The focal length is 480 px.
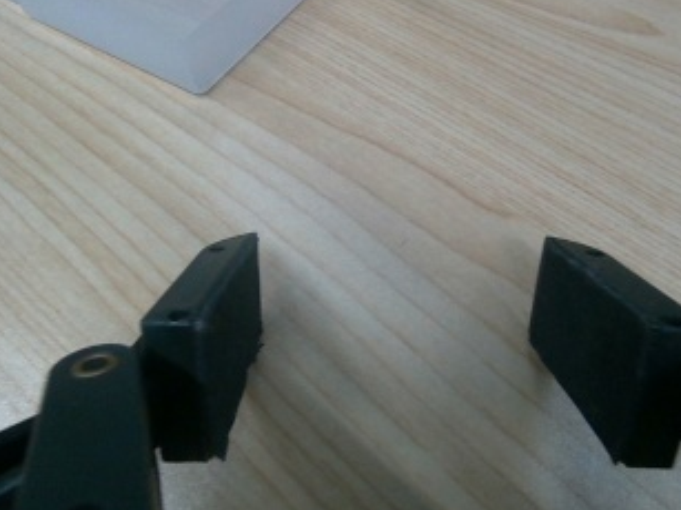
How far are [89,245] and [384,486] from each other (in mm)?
87

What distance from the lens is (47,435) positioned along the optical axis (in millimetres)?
52

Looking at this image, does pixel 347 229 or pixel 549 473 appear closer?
pixel 549 473

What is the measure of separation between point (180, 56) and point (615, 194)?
0.394 ft

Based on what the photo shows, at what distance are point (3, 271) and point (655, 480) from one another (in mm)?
145

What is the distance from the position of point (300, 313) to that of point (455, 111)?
7.4cm

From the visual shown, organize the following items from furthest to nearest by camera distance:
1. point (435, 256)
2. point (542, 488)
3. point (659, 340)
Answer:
point (435, 256) > point (542, 488) > point (659, 340)

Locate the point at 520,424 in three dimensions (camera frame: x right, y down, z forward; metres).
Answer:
(0.037, 0.034, 0.097)

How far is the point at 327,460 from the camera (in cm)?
9.4

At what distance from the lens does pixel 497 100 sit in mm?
140

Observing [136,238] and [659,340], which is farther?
[136,238]

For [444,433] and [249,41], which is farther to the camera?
[249,41]

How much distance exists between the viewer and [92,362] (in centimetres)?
6.4

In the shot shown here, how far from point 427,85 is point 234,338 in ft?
0.332

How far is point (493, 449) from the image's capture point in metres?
0.095

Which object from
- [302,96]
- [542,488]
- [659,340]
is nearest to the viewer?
[659,340]

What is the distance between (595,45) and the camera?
152 millimetres

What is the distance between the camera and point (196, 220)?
120mm

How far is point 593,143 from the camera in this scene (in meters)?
0.132

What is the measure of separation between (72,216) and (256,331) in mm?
59

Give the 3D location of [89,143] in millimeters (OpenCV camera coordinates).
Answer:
(-68, -31, 132)

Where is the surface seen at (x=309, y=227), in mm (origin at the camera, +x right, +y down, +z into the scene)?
(-8, -7, 119)

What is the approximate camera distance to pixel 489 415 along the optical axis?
0.098 metres
